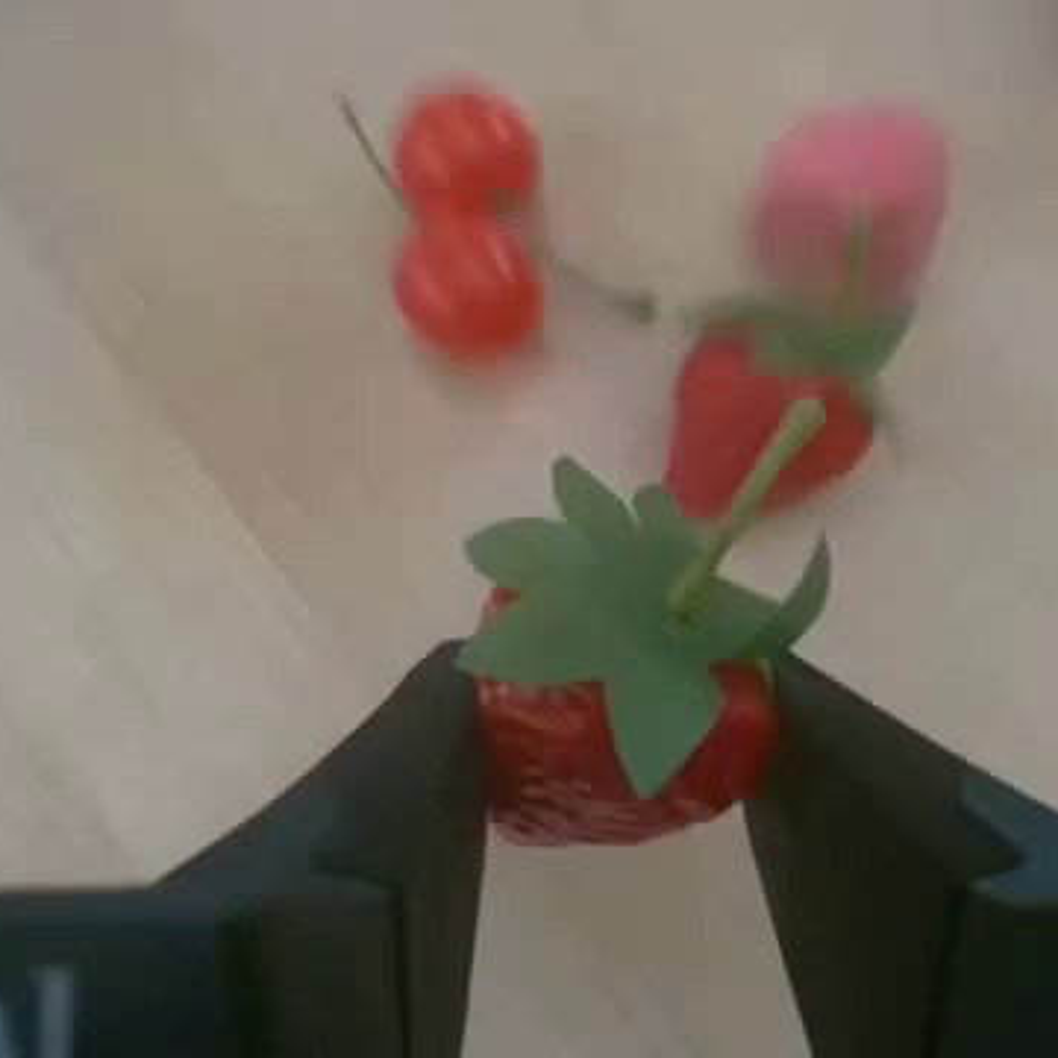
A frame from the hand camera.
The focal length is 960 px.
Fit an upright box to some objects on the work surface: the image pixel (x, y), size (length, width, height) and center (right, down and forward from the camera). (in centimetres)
pink fruit: [883, 168], [2.8, 2.8, 2.4], [5.3, -5.2, 16.2] cm
red cherry: [468, 286], [2.4, 2.0, 1.9], [-1.0, -4.0, 16.7] cm
red cherry: [459, 148], [2.3, 2.1, 2.0], [-1.1, -6.3, 17.2] cm

